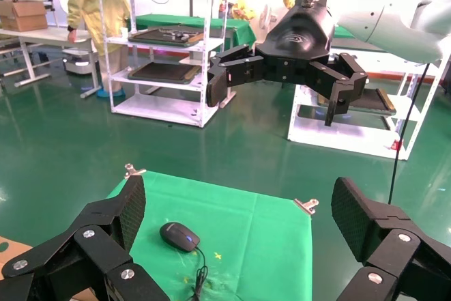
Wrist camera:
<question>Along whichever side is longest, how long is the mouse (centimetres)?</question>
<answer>10</answer>
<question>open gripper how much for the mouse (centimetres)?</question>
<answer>6</answer>
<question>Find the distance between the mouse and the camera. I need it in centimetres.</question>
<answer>71</answer>
